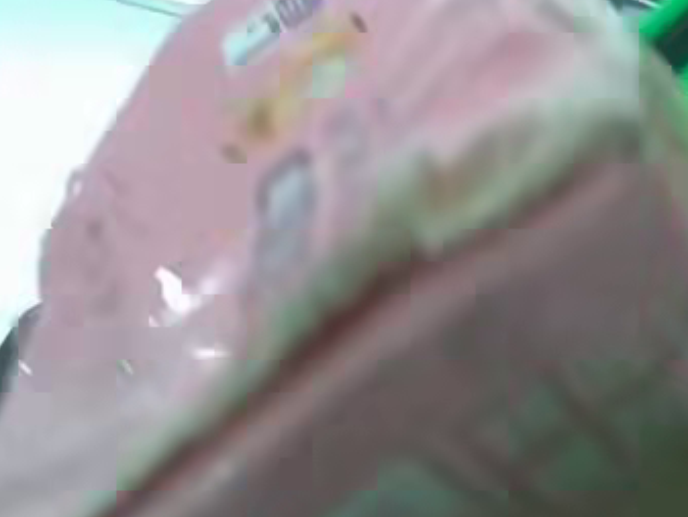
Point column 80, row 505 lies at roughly 5.9 centimeters from the camera.
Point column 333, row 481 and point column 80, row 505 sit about 1.8 centimeters from each other.
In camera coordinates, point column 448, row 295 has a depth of 5.7 centimeters.
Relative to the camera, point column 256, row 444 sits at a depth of 5.7 centimeters.
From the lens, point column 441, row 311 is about 5.7 centimeters away.
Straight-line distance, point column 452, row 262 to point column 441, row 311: 0.4 centimeters.
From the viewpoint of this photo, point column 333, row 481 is 5.8 centimeters away.
